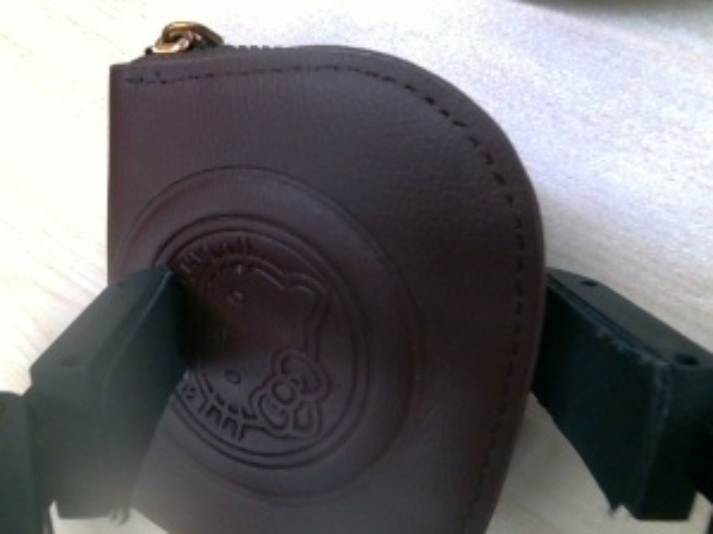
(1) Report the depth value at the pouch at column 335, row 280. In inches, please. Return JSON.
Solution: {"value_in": 2.9}
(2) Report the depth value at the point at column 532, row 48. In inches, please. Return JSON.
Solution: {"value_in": 4.2}
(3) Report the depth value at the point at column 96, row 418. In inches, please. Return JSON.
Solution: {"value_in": 2.4}
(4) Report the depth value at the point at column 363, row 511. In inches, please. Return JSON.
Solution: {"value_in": 3.1}
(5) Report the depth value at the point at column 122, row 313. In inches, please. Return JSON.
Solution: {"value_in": 2.9}
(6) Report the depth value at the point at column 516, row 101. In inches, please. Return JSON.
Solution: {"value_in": 4.3}
